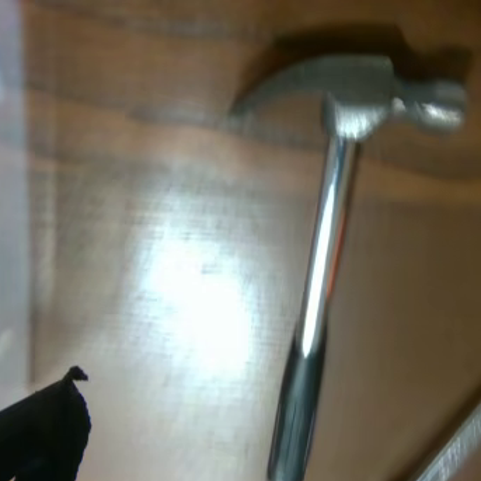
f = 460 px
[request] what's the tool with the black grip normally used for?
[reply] driving and pulling nails
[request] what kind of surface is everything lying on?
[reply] It's a shiny brown surface that looks like wood, with a bright glare on it.
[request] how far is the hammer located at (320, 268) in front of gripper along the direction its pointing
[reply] Roughly 7.5 cm.
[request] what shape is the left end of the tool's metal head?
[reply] curved, tapering claw
